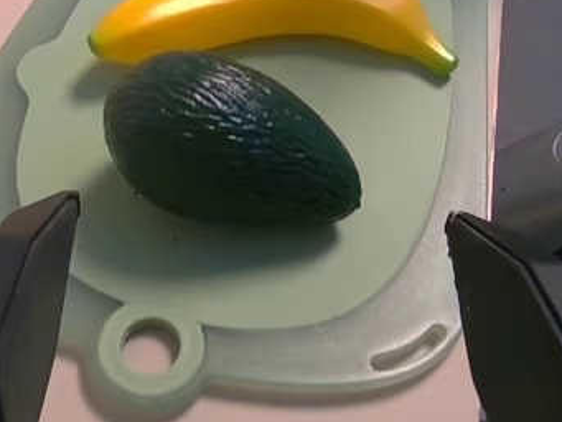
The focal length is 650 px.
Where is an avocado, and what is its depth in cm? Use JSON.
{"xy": [211, 139], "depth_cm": 20.5}
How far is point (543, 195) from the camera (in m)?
0.477
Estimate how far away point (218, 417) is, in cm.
20.3
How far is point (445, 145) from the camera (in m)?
0.268
